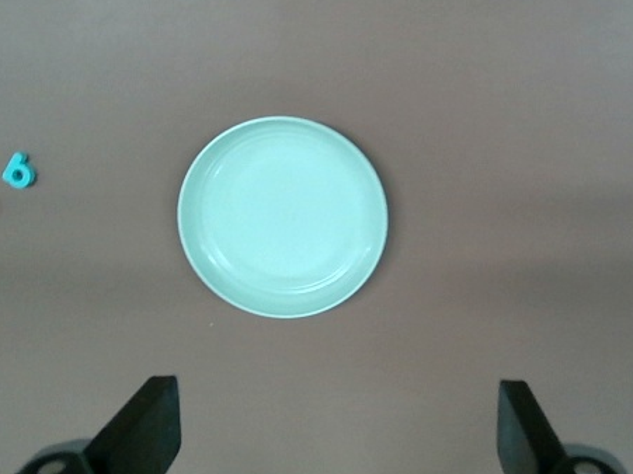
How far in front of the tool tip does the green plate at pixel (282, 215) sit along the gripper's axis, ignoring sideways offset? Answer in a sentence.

Along the tool axis, the green plate at pixel (282, 215) sits beyond the tool tip by 375 mm.

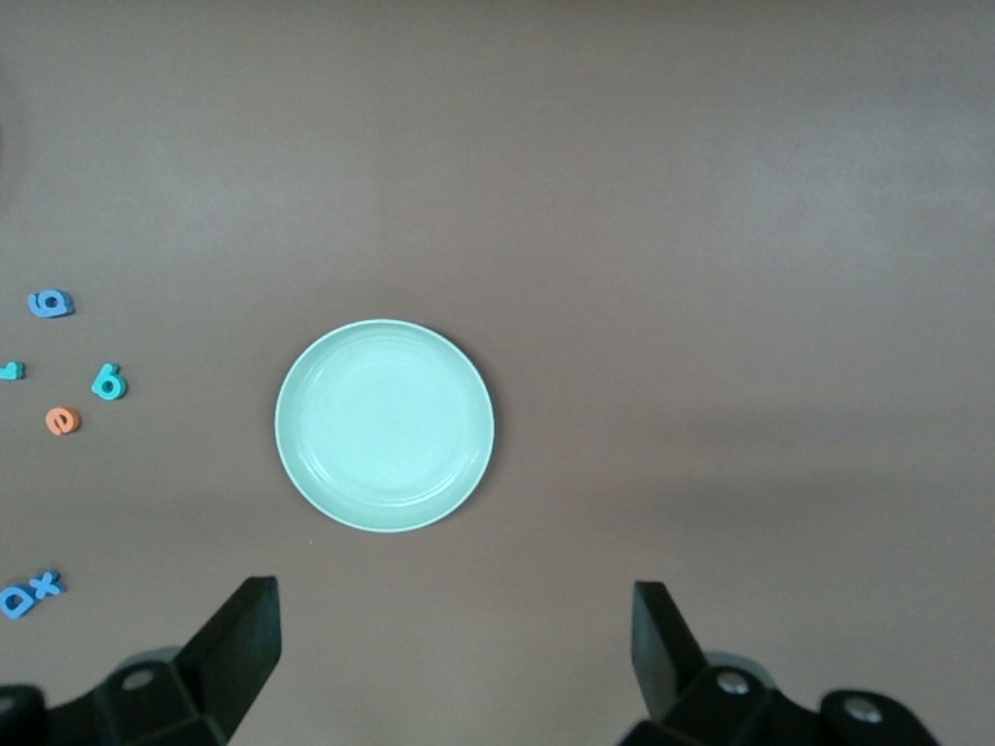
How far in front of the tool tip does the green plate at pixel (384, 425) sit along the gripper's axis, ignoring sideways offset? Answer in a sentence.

Along the tool axis, the green plate at pixel (384, 425) sits beyond the tool tip by 402 mm.

